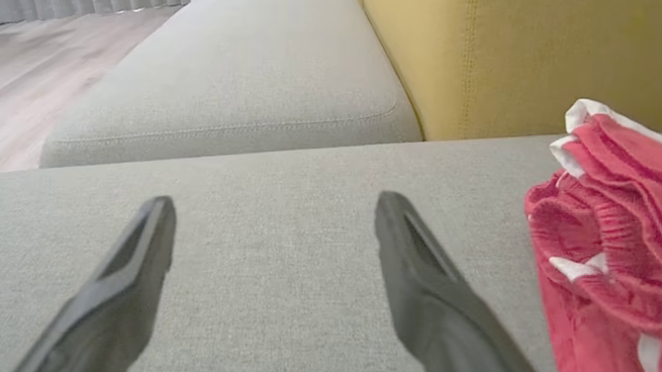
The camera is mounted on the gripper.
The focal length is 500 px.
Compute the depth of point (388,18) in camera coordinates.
Roughly 99.6 centimetres.
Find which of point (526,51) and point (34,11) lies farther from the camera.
Probably point (34,11).
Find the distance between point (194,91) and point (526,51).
Just about 44.4 centimetres.
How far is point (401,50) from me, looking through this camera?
Its depth is about 86.1 centimetres.
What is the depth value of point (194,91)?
I'd say 72.4 centimetres.
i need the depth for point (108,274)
Somewhere near 8.1 centimetres.
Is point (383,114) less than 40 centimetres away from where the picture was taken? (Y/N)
N
